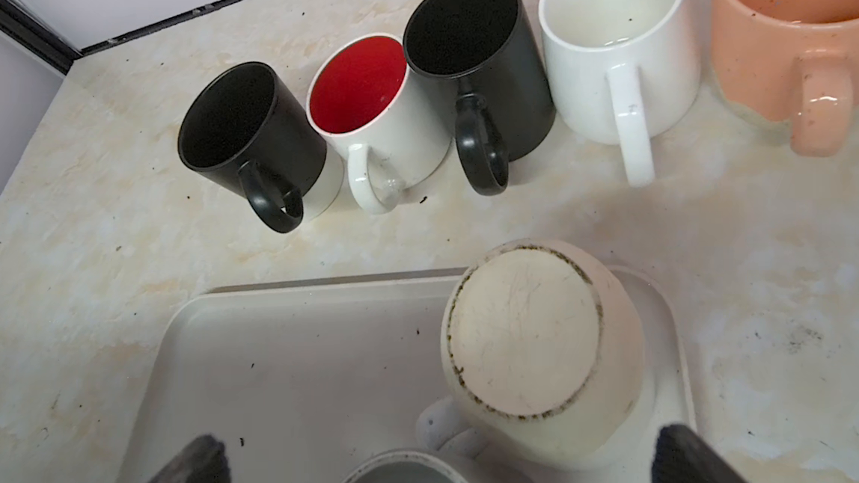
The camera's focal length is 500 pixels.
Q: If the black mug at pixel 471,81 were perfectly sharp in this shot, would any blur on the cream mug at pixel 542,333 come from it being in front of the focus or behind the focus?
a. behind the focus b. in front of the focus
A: b
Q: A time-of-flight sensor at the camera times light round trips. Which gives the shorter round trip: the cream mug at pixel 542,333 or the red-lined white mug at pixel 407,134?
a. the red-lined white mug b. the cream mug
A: b
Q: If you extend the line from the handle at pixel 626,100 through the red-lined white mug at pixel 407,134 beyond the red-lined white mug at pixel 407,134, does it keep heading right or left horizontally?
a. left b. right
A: a
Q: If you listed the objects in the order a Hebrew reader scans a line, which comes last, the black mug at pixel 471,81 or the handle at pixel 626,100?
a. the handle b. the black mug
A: b
